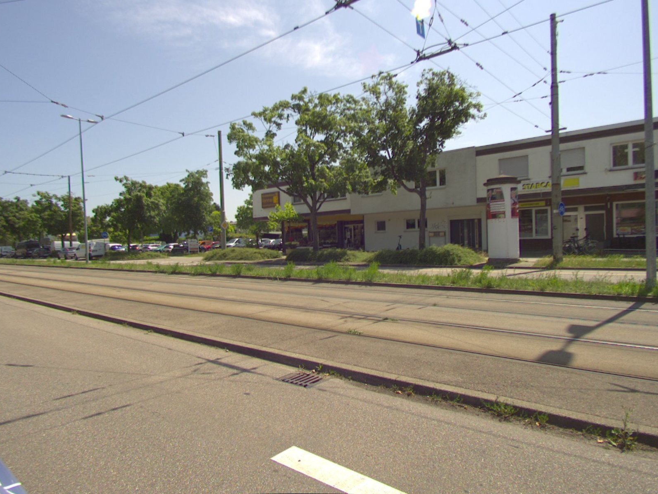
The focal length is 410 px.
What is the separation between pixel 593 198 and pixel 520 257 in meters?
9.07

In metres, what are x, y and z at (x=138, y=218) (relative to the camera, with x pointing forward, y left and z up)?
(44.66, 21.29, 3.12)

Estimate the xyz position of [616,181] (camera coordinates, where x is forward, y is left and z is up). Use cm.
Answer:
(2326, -1557, 344)

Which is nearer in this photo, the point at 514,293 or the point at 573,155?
the point at 514,293

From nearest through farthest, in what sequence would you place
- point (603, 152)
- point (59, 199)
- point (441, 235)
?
point (603, 152), point (441, 235), point (59, 199)

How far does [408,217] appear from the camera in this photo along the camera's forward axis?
32.8 metres

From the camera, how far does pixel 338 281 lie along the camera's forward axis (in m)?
13.1

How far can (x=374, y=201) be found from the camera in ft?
106

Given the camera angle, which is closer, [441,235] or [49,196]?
[441,235]

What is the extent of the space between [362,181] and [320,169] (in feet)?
10.6

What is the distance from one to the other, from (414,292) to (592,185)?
60.4 ft

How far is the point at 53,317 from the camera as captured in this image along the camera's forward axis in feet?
29.9

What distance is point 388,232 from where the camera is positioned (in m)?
33.9

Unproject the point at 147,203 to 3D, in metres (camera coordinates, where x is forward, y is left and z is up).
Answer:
(43.32, 19.70, 4.60)

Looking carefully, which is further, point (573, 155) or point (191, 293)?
point (573, 155)

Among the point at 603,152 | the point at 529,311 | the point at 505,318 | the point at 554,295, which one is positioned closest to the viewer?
the point at 505,318

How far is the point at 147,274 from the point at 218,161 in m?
16.1

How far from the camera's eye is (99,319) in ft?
28.4

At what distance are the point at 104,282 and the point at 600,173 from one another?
2607 centimetres

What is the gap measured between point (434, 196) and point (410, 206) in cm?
196

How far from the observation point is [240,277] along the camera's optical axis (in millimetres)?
16027

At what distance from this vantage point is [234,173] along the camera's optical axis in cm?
2548

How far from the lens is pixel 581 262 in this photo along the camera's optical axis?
18.5 m
